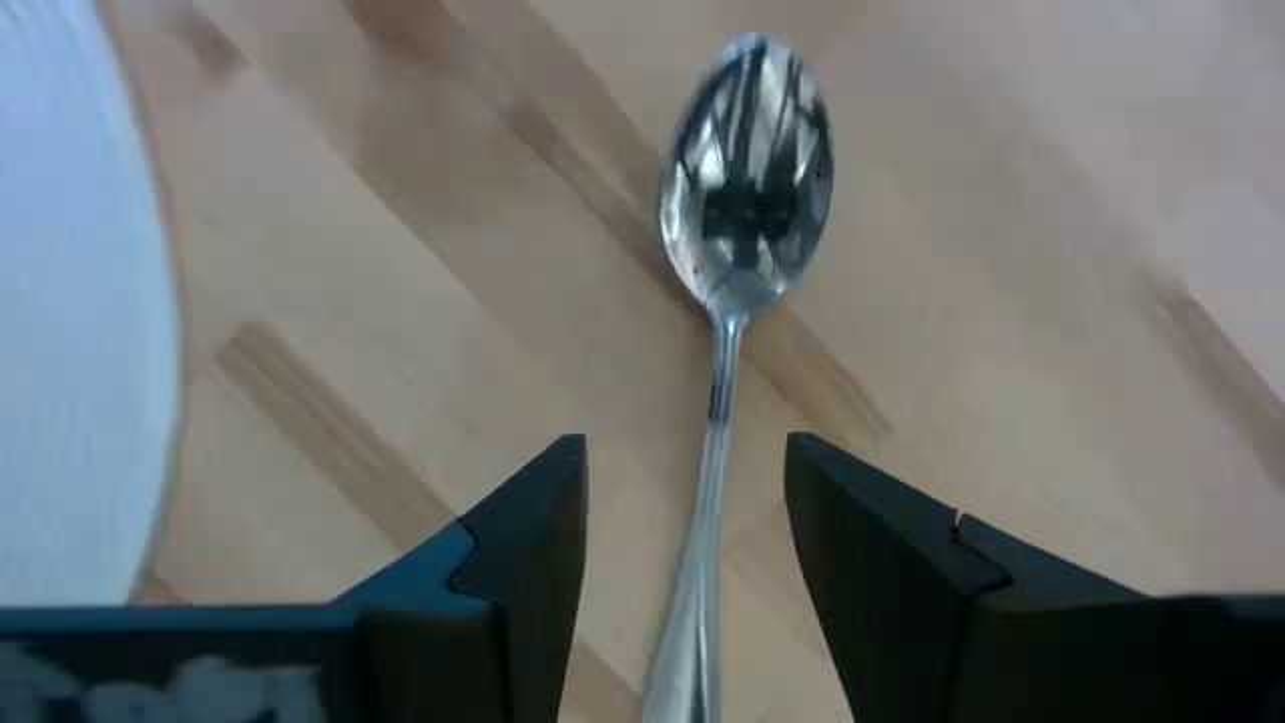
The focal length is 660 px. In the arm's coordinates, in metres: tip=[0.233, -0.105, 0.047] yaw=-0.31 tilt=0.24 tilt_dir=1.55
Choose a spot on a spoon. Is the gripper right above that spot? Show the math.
Spoon: pixel (747, 181)
Spot straight below the gripper: (697, 396)
Error right in the picture ≈ 0.009 m
Error up in the picture ≈ 0.052 m
Picture right, in the arm's axes = (cos(yaw), sin(yaw)) = (cos(-0.31), sin(-0.31)) = (0.952, -0.305)
Picture up, in the arm's axes = (-sin(yaw), cos(yaw)) = (0.305, 0.952)
Move = error right × picture right + error up × picture up = 0.009 × (0.952, -0.305) + 0.052 × (0.305, 0.952) = (0.024, 0.047) m
Goal = tip + move = (0.233, -0.105) + (0.024, 0.047) = (0.257, -0.058) m
Length of the move = √(0.024² + 0.047²) = 0.053 m
Lined up (within 0.02 m)? 0.053 ≥ 0.02, so no
